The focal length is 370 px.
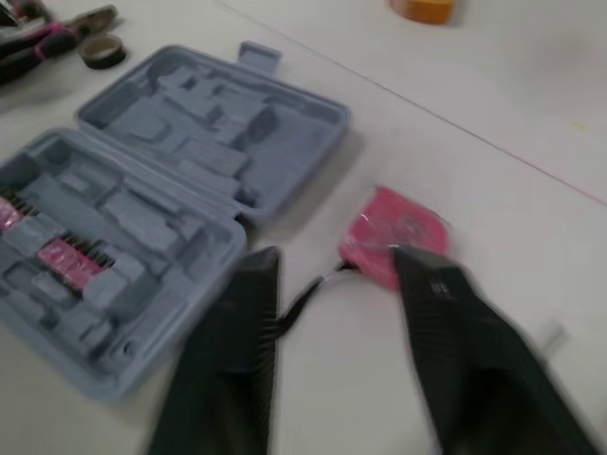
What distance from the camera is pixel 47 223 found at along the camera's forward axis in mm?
253

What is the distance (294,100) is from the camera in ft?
1.013

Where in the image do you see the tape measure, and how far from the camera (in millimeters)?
(395,233), 233 millimeters

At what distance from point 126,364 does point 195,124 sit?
19.2 cm

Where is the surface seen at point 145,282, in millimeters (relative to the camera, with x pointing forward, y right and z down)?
(219, -94, 32)

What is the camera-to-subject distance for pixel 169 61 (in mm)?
350

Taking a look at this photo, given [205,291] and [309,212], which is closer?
[205,291]

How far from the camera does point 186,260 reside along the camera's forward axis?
23.0 centimetres

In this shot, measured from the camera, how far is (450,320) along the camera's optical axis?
0.215 ft

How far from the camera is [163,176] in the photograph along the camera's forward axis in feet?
0.878

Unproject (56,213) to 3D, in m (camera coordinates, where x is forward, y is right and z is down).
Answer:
(0.265, -0.179, -0.010)

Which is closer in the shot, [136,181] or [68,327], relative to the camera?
[68,327]

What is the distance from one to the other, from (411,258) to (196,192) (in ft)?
0.654

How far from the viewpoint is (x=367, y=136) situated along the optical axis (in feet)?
0.969

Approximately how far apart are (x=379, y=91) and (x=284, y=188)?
145 mm

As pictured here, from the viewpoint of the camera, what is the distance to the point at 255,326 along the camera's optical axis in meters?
0.064

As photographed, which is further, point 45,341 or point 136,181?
point 136,181

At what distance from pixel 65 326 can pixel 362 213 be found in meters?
0.186
